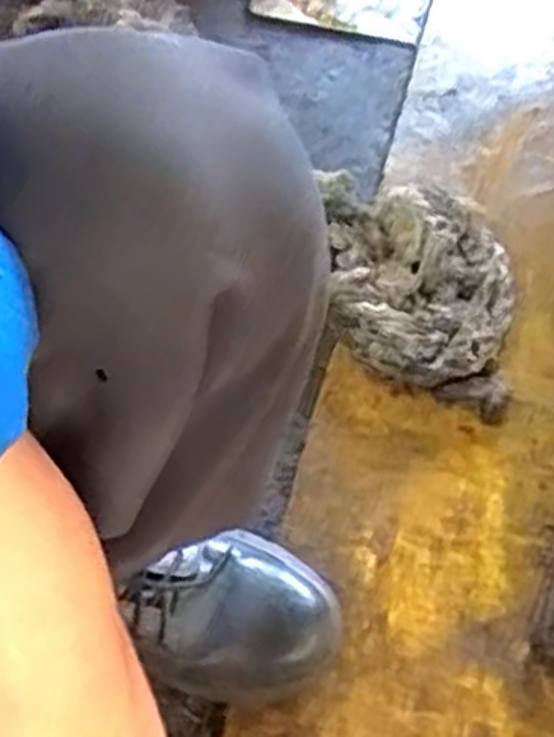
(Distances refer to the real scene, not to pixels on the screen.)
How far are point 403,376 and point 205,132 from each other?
0.486 metres

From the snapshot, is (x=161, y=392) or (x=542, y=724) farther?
(x=542, y=724)

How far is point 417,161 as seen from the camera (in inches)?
31.25

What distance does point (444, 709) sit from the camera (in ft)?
2.160

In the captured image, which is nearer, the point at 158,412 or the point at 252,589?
the point at 158,412

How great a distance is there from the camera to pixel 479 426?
0.731 meters

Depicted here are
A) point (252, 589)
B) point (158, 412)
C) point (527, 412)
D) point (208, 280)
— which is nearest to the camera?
point (208, 280)

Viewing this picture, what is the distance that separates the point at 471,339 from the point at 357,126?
220 millimetres

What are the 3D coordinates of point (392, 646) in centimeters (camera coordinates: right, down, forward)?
(7.7, 18.6, 67.5)

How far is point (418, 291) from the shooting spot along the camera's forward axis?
2.440 feet

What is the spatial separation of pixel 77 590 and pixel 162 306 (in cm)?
8.4

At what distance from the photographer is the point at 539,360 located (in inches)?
29.81

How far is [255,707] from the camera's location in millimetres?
659

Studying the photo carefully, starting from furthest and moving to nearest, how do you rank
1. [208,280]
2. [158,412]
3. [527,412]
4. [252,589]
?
[527,412] → [252,589] → [158,412] → [208,280]

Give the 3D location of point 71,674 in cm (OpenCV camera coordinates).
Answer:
(-5.8, 8.5, 27.4)

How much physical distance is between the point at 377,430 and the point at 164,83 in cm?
48.8

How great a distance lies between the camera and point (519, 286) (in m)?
0.757

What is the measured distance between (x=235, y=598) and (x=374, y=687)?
0.115 meters

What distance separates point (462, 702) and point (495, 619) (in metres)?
0.059

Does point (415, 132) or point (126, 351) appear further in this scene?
point (415, 132)

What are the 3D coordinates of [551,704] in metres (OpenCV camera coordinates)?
(0.177, 0.217, 0.663)

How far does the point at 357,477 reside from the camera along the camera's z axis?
2.348 feet

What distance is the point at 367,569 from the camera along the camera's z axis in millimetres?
692
